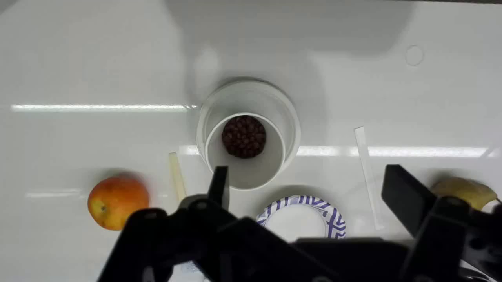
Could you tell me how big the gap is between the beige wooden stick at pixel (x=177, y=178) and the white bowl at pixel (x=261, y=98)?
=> 1.5 in
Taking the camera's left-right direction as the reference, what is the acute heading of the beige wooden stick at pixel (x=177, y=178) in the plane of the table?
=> 79°
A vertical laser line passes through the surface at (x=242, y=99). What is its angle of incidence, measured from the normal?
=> 59°
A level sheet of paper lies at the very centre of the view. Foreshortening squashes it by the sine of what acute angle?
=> 78°
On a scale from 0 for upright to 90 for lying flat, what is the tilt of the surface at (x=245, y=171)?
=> 32°
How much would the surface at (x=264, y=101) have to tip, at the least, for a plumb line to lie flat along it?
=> 35°
